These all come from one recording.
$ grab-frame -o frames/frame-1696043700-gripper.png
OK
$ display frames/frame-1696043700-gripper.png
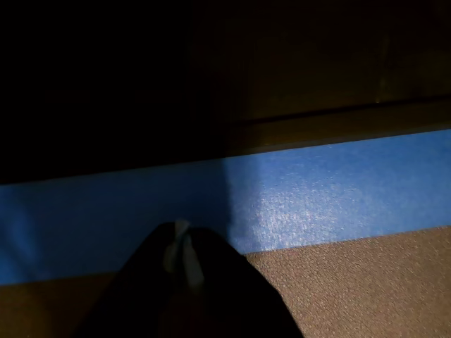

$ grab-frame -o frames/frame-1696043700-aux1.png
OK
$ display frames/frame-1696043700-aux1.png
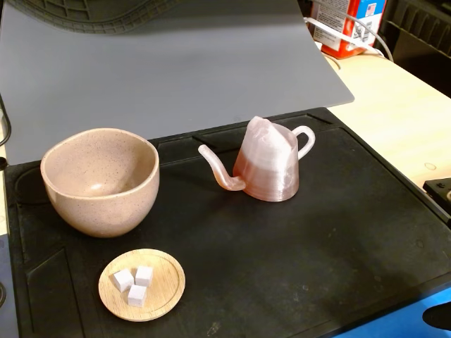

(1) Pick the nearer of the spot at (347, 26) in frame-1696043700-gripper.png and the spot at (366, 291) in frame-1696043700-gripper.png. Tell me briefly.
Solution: Going with the spot at (347, 26) in frame-1696043700-gripper.png.
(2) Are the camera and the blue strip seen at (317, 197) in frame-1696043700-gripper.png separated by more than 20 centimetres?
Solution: Nope
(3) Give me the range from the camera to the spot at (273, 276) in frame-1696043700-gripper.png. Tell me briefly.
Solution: About 11.9 centimetres.
